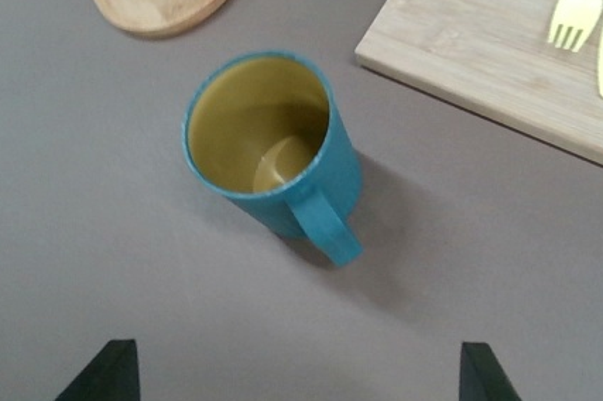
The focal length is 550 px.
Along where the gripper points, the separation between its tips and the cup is 20.7 cm.
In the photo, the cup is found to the left of the gripper.
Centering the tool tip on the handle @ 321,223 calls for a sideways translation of 0.4 cm to the right.
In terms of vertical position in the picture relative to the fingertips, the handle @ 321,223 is further up.
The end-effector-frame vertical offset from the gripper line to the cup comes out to 6.3 cm up.
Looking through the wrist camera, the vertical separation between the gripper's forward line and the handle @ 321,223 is 2.5 cm up.
